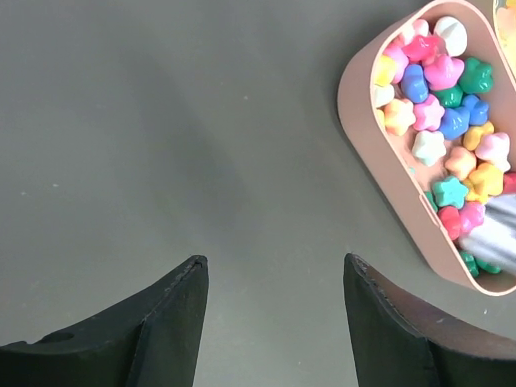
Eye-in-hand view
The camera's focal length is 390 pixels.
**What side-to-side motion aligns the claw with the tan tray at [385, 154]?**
Right: 6.3 centimetres.

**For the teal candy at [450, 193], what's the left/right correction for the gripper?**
Right: 12.2 centimetres.

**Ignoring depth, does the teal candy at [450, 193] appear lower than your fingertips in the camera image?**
No.

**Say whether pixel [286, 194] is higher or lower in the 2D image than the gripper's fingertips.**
Higher.

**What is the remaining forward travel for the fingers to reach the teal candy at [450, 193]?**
Approx. 10.5 centimetres.

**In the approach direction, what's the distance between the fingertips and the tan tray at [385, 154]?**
Approx. 9.0 centimetres.

